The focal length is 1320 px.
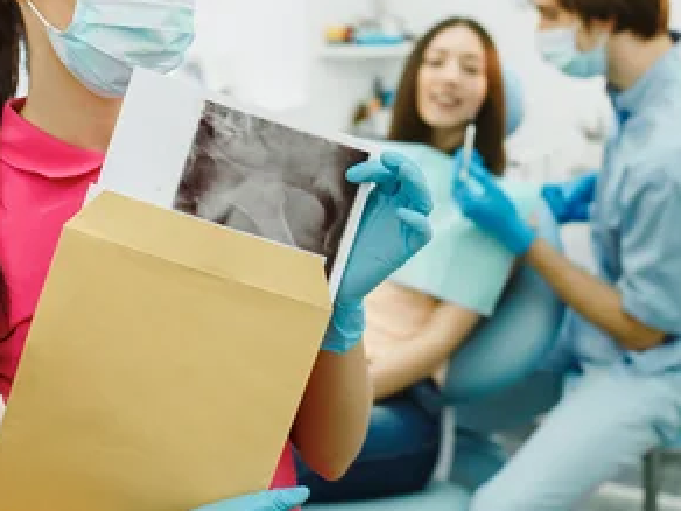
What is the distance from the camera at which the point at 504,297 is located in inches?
84.9

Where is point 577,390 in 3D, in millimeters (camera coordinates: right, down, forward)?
(398, 228, 2265)

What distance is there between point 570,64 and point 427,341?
1.92ft

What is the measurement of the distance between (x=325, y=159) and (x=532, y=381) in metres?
1.52

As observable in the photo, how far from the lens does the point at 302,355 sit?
956mm

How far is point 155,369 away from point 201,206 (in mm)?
124

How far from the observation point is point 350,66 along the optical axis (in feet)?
11.9

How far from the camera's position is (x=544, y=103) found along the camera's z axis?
351 centimetres

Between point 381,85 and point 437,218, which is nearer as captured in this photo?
point 437,218

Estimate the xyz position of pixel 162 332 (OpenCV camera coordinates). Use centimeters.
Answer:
(-13, 6, 94)

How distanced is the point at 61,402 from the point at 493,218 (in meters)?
1.20

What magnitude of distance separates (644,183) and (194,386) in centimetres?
131

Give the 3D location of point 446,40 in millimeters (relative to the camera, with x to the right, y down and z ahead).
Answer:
(184, -374, 2303)

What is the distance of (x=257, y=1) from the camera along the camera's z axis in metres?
3.55

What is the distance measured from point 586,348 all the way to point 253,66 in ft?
5.22

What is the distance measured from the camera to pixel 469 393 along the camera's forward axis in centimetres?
210

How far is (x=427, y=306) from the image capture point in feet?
7.12

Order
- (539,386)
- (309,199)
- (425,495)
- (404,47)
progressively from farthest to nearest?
1. (404,47)
2. (539,386)
3. (425,495)
4. (309,199)

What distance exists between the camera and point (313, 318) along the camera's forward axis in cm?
95

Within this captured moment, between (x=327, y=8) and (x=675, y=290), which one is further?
(x=327, y=8)

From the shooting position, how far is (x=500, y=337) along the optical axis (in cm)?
210

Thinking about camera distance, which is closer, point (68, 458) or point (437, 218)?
point (68, 458)

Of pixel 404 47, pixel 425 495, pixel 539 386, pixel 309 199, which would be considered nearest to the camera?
pixel 309 199
